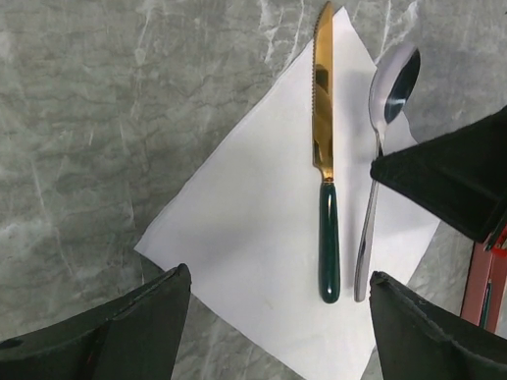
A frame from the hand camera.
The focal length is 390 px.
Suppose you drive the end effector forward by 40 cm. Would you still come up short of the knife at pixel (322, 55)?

no

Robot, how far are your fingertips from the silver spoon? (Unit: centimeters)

15.8 cm

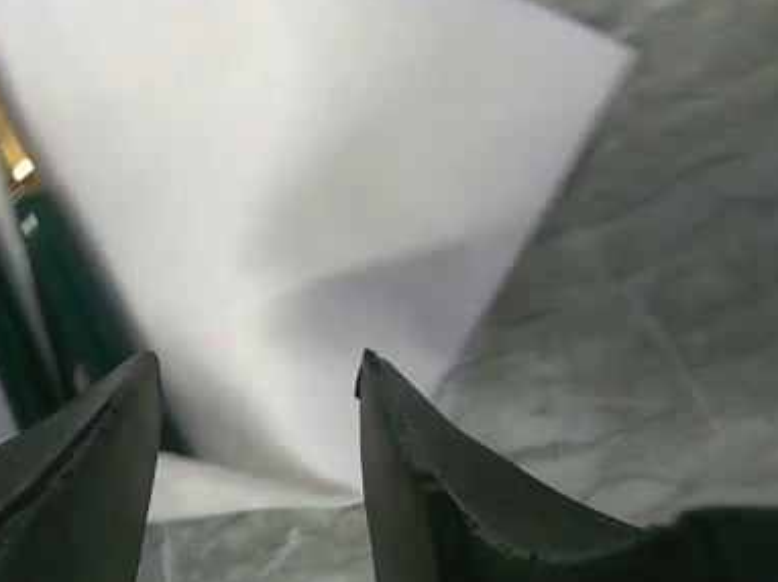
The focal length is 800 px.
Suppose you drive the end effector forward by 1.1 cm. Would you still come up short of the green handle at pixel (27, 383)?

yes

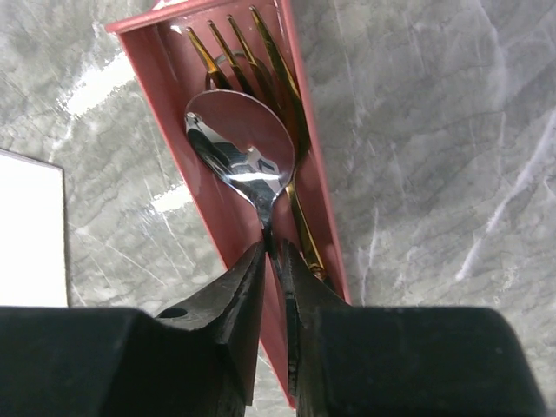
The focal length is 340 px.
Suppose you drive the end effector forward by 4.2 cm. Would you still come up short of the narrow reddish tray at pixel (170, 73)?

no

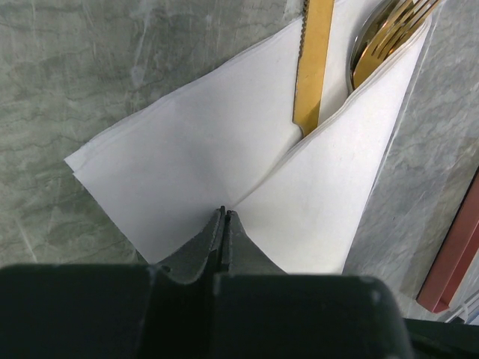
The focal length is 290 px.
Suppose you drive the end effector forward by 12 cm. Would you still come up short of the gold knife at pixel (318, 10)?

no

